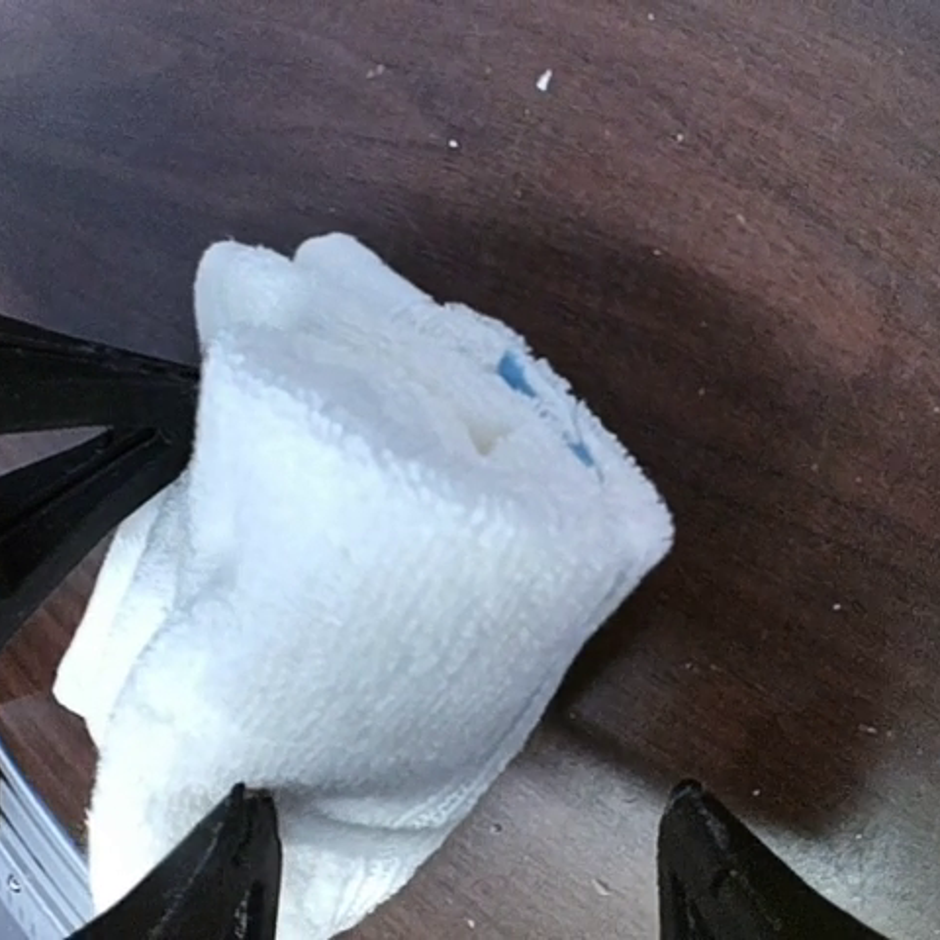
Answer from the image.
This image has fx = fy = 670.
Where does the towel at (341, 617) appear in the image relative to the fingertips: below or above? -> above
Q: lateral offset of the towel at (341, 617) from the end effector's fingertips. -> 15 mm left
